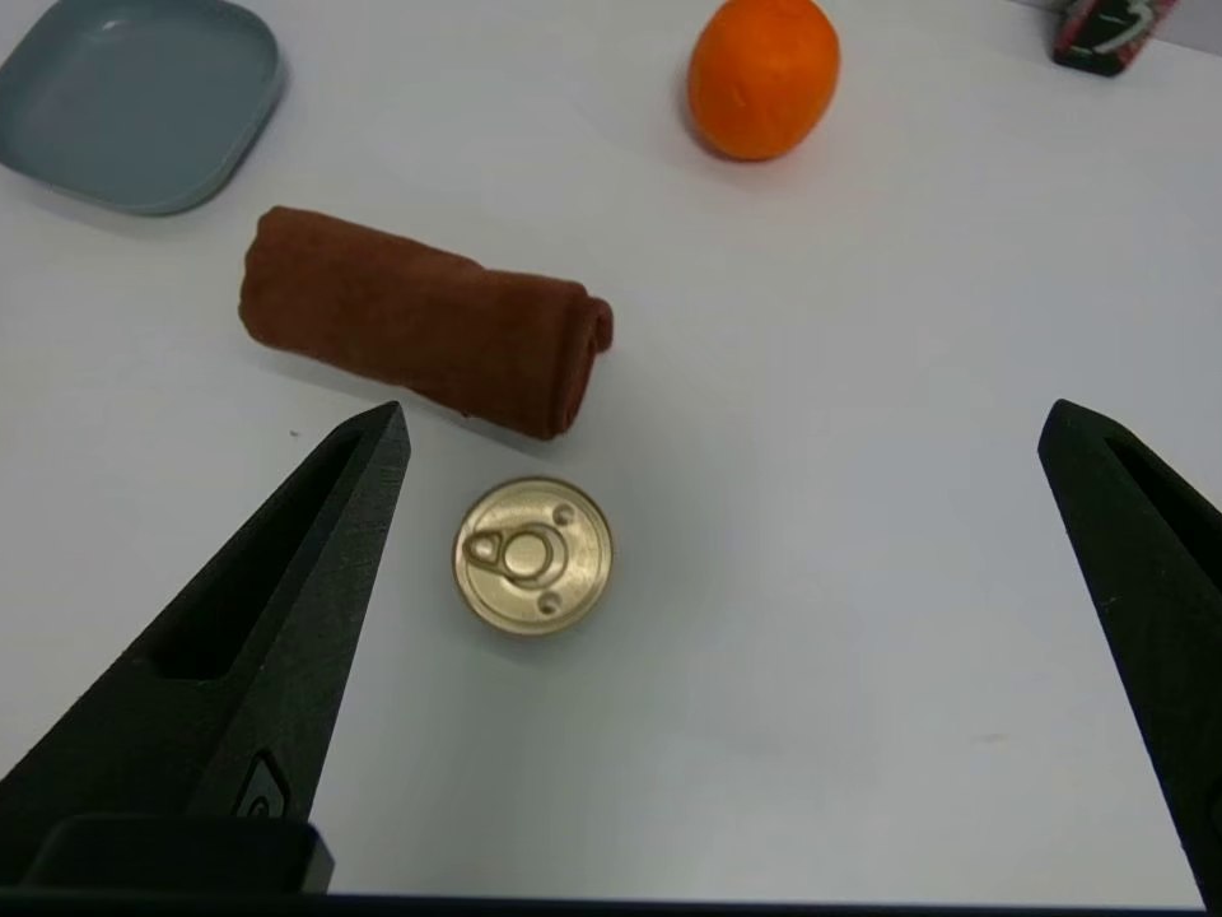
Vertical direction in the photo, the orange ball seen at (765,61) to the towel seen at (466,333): down.
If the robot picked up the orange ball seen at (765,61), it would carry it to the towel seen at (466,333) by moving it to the left in the frame.
